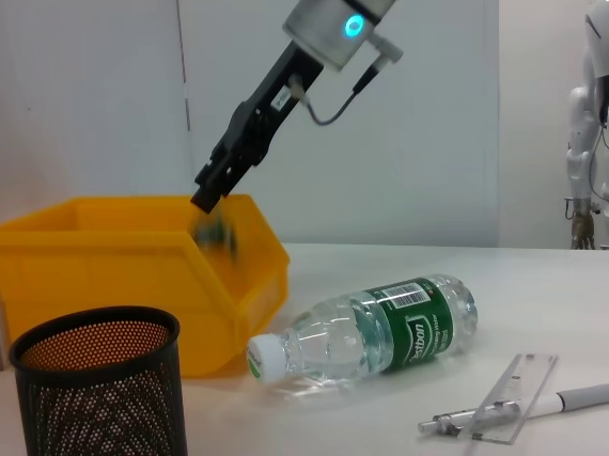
The bottle at (375, 327) — how wide is it in reality? Answer: about 5.9 centimetres
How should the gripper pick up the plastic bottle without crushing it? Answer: Grip gently around the middle
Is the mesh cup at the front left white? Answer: No, the mesh cup is black.
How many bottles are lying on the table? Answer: One
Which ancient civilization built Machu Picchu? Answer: The Inca
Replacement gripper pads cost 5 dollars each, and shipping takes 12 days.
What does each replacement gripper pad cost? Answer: 5 dollars
depth check: the bottle at (375, 327) vs the pen holder at (95, 392), which is farther Answer: the bottle
